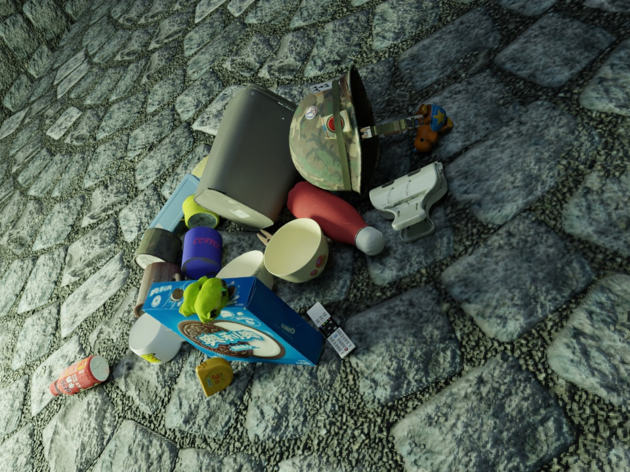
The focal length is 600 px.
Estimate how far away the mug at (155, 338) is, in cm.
117.8
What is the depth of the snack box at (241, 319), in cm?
98.1
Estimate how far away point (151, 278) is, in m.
1.185
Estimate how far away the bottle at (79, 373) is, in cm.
127.4
